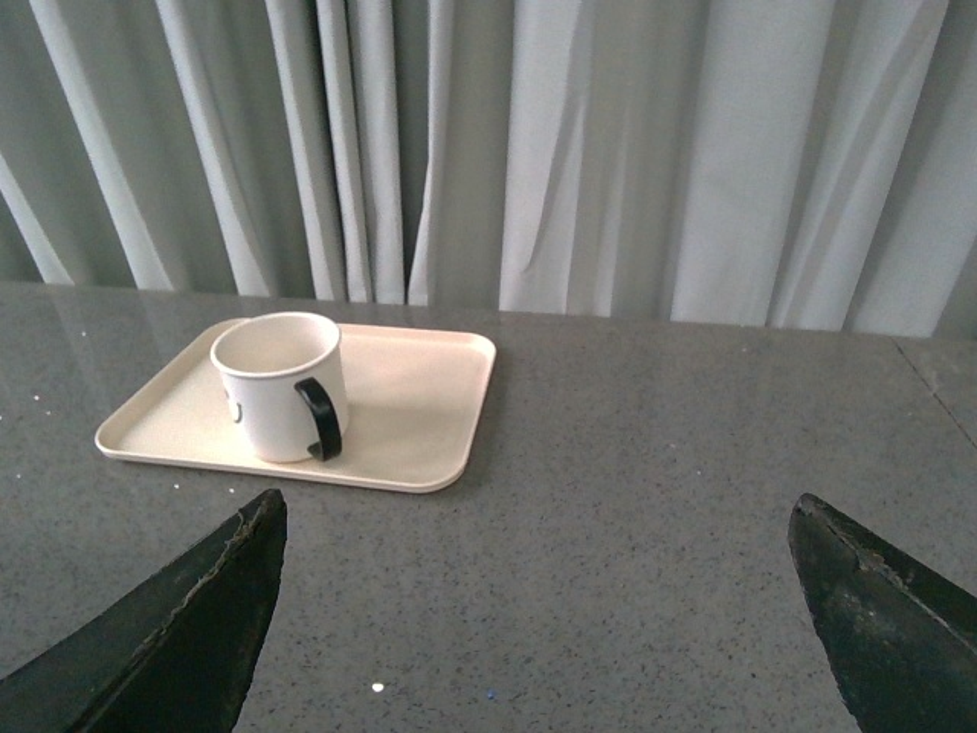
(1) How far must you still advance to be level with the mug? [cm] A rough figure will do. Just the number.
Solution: 36
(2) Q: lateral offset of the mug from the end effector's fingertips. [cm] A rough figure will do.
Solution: left 18
